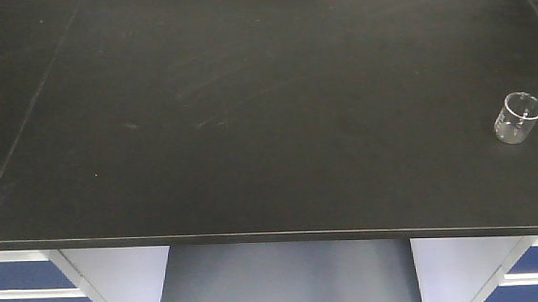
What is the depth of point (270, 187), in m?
0.60
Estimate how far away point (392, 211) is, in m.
0.58
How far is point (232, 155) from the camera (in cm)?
63.3
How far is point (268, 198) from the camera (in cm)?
59.6
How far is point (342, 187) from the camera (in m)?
0.60
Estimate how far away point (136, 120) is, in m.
0.68
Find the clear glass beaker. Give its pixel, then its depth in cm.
(513, 124), 66.1 cm
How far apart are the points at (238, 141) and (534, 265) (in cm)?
49.6
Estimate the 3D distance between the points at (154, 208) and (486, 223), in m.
0.41
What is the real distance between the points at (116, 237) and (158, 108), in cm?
20.6
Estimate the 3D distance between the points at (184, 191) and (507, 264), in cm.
51.3
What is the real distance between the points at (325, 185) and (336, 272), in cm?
79.9
